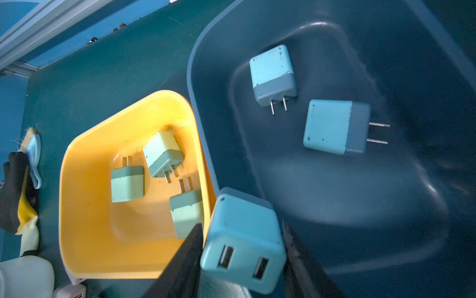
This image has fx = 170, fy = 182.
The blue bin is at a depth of five inches.
